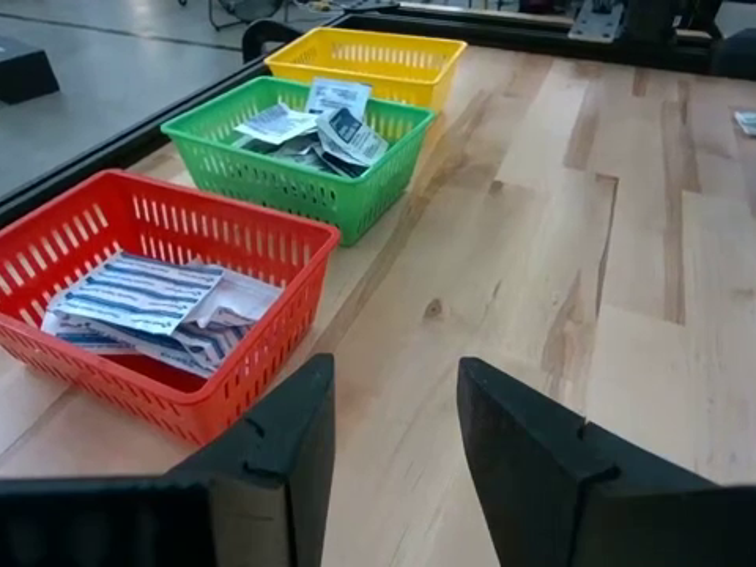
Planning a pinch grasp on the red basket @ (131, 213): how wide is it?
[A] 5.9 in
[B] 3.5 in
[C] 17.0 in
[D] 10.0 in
[A] 5.9 in

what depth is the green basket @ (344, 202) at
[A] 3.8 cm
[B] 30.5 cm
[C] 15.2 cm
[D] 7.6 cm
[B] 30.5 cm

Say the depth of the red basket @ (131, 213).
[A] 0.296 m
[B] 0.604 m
[A] 0.296 m

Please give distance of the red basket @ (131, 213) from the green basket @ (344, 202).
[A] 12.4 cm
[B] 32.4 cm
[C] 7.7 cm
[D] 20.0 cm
[A] 12.4 cm

